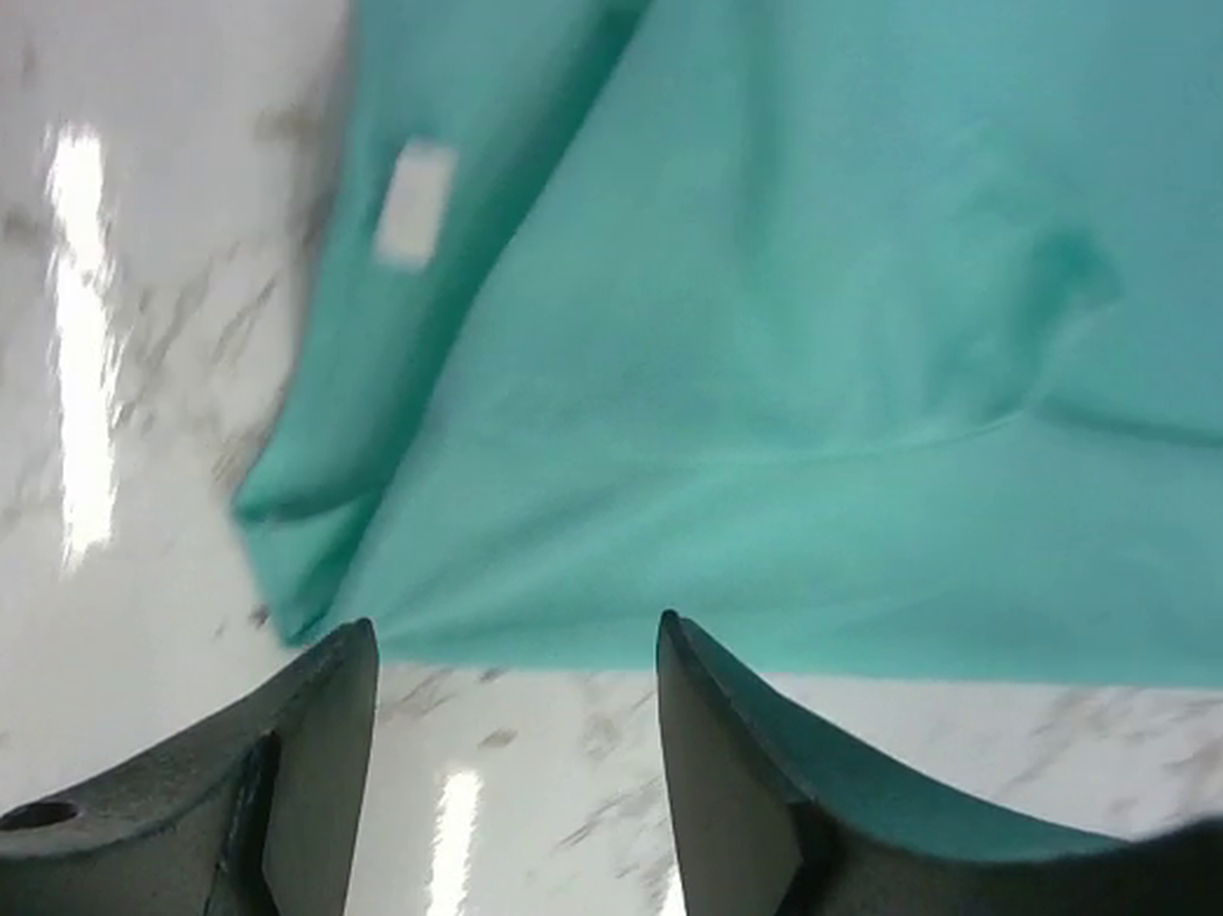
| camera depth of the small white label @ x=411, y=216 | 0.218 metres. |
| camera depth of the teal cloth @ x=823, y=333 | 0.258 metres. |
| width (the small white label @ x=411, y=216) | 0.014 metres. |
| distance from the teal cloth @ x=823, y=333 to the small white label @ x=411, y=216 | 0.120 metres. |
